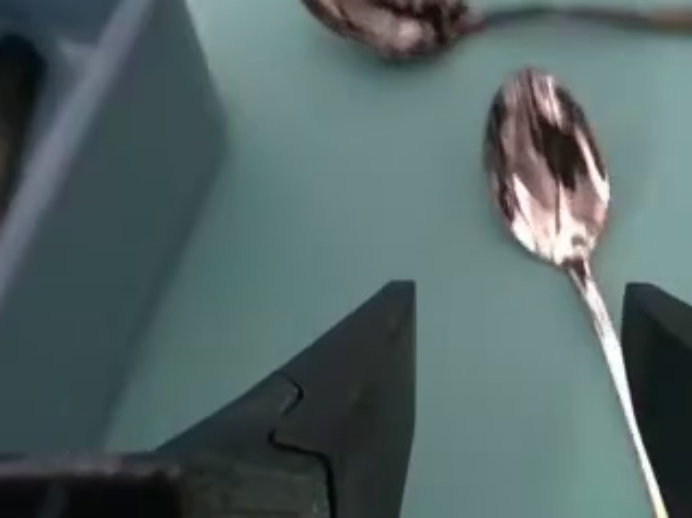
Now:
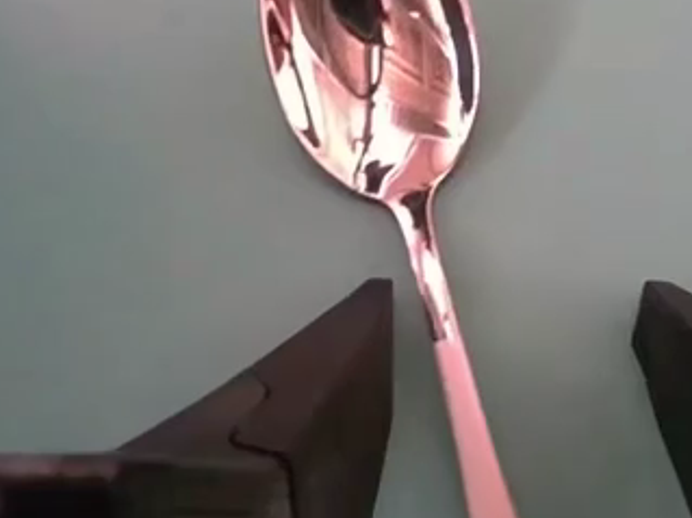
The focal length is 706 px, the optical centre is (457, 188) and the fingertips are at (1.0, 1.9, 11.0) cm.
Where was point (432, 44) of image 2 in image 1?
[590, 178]
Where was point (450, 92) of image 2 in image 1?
[597, 200]
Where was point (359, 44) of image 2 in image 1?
[548, 183]
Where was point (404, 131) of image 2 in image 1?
[574, 225]
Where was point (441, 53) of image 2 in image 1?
[595, 182]
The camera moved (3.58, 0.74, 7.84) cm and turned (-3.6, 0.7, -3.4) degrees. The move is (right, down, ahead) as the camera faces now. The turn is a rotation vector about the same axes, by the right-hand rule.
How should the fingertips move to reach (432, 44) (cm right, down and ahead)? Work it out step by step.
Match in image 1: (590, 178)
Lens distortion: small
Without the rotation = (590, 178) rotated by (3.6, -0.7, 3.4) degrees = (583, 141)
Disparity in x = 583 − 432 = 151 px
Pixels from centre = 583 − 457 = 126 px
Depth = (focal length × move right − pixels from centre × move ahead) ÷ disparity = (706 × 3.58 − 126 × 7.84) ÷ 151 = (2527.48 − 987.84) ÷ 151 = 1539.64 ÷ 151 = 10.2 cm
Right of the camera = (x − centre x) × depth ÷ focal length = (432 − 457) × 10.2 ÷ 706 = -0.4 cm
Down from the camera = (y − centre y) × depth ÷ focal length = (44 − 188) × 10.2 ÷ 706 = -2.1 cm
Offset = (right, down, depth) − fingertips = (-0.4, -2.1, 10.2) − (1.0, 1.9, 11.0) = (-1.4, -4.0, -0.8) cm
If I closed now, would that point be between the fingertips? no
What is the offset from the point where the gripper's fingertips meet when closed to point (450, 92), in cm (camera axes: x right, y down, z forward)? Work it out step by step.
Match in image 1: (597, 200)
Lens distortion: small
Without the rotation = (597, 200) rotated by (3.6, -0.7, 3.4) degrees = (588, 164)
Disparity in x = 588 − 450 = 138 px
Pixels from centre = 588 − 457 = 131 px
Depth = (focal length × move right − pixels from centre × move ahead) ÷ disparity = (706 × 3.58 − 131 × 7.84) ÷ 138 = (2527.48 − 1027.04) ÷ 138 = 1500.44 ÷ 138 = 10.9 cm
Right of the camera = (x − centre x) × depth ÷ focal length = (450 − 457) × 10.9 ÷ 706 = -0.1 cm
Down from the camera = (y − centre y) × depth ÷ focal length = (92 − 188) × 10.9 ÷ 706 = -1.5 cm
Offset = (right, down, depth) − fingertips = (-0.1, -1.5, 10.9) − (1.0, 1.9, 11.0) = (-1.1, -3.4, -0.1) cm
If I closed now, would that point be between the fingertips? no
